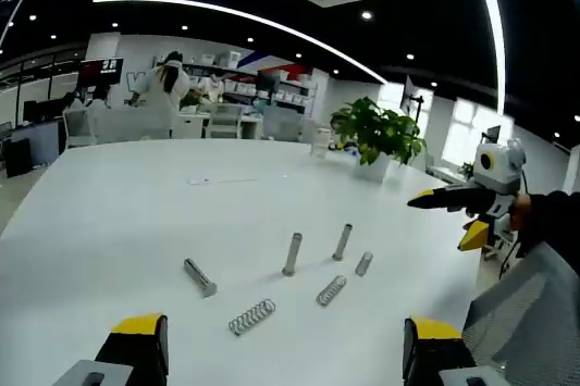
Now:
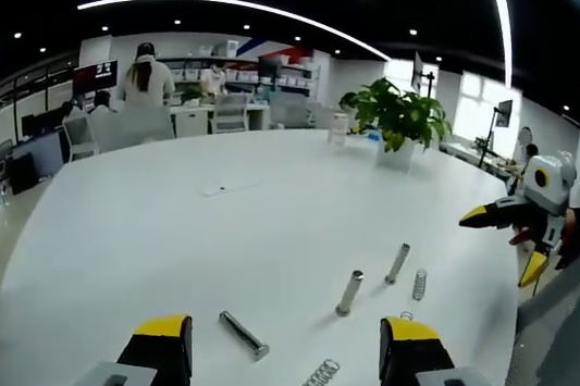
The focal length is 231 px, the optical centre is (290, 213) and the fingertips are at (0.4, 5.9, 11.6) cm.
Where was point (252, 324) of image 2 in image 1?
[207, 270]
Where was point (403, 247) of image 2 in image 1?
[346, 226]
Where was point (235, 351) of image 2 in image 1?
[191, 287]
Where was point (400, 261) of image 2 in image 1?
[345, 239]
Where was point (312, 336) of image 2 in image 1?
[259, 285]
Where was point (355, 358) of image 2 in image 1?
[293, 306]
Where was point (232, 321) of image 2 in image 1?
[192, 264]
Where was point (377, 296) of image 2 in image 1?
[322, 266]
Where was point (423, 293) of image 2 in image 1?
[366, 270]
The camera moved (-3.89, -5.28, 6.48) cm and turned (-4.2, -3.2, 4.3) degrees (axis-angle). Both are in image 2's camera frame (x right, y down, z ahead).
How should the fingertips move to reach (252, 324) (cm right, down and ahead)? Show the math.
Same point in image 1: (207, 270)
Lens distortion: too large to triangulate
Depth ≈ 20.7 cm
Right of the camera ≈ -3.8 cm
Down from the camera ≈ 11.0 cm
Offset = (right, down, depth) − fingertips = (-3.8, 11.0, 20.7) − (0.4, 5.9, 11.6) = (-4.2, 5.1, 9.1) cm
Between the fingers? no
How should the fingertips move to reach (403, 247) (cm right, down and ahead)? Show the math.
Same point in image 1: (346, 226)
Lens distortion: too large to triangulate
Depth ≈ 25.1 cm
Right of the camera ≈ 13.4 cm
Down from the camera ≈ 4.0 cm
Offset = (right, down, depth) − fingertips = (13.4, 4.0, 25.1) − (0.4, 5.9, 11.6) = (13.0, -1.9, 13.5) cm
Between the fingers? no
